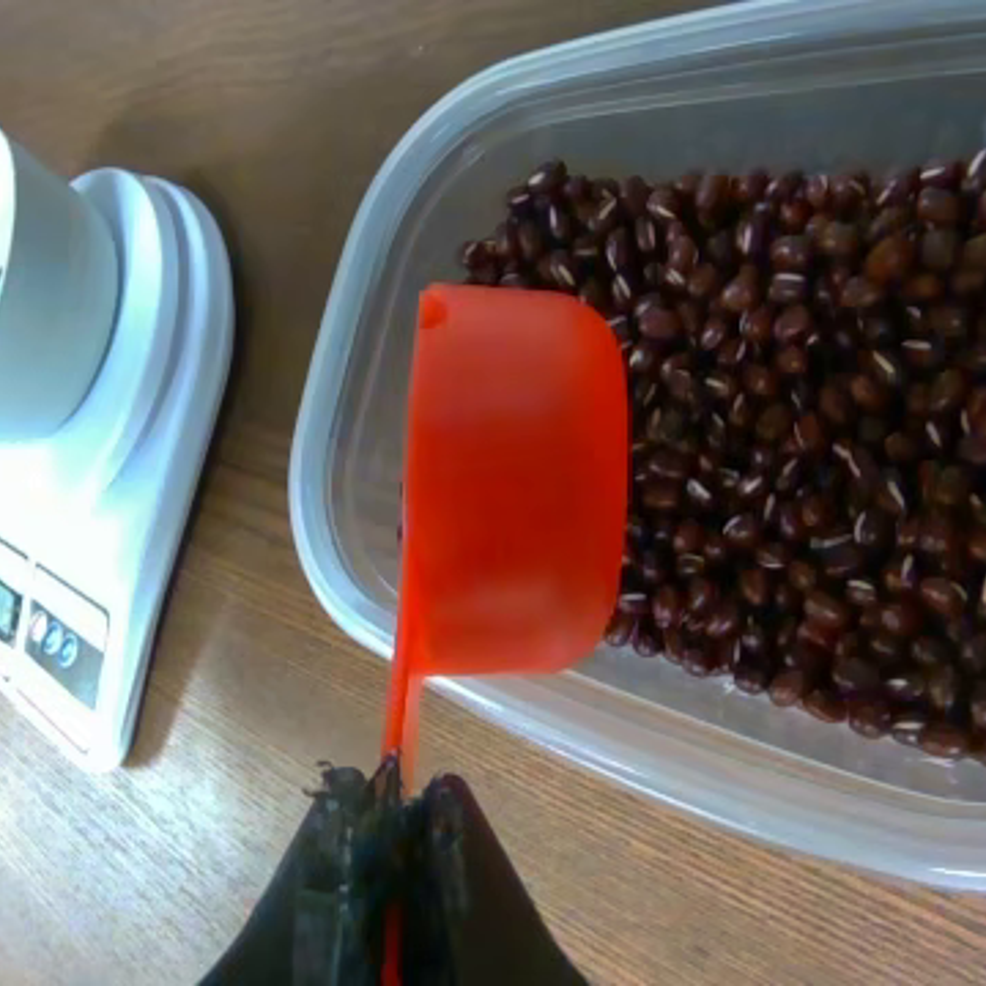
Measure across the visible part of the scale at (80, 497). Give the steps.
Actual span ≈ 21.9 cm
Edge pixels: (22, 714), (162, 181)
Span in the image = √((162 − 22)² + (714 − 181)²) = 551 px
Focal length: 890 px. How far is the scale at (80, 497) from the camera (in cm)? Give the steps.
Distance = focal length × actual span ÷ span in the image = 890 × 21.9 ÷ 551 = 35.4 cm
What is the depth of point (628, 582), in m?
0.17
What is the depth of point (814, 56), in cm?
13.2
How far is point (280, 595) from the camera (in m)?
0.29
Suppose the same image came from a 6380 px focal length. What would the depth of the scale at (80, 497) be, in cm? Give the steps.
Distance = focal length × actual span ÷ span in the image = 6380 × 21.9 ÷ 551 = 253.6 cm
